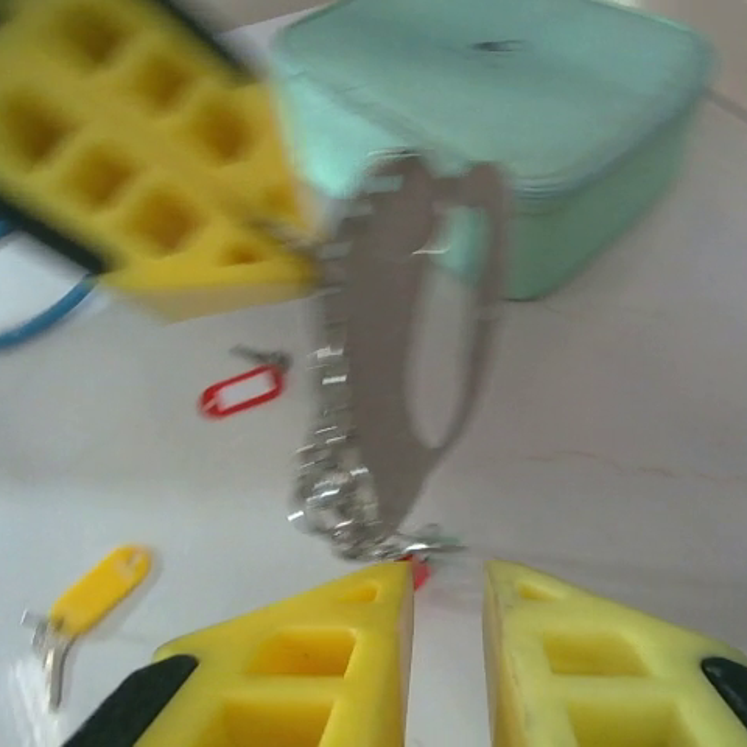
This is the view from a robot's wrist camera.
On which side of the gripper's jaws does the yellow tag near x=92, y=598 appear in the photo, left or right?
Left.
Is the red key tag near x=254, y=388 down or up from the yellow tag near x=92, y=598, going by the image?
Up.
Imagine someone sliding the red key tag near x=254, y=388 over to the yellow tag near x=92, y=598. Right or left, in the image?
Left.
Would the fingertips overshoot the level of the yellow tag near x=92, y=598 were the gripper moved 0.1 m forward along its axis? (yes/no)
No.
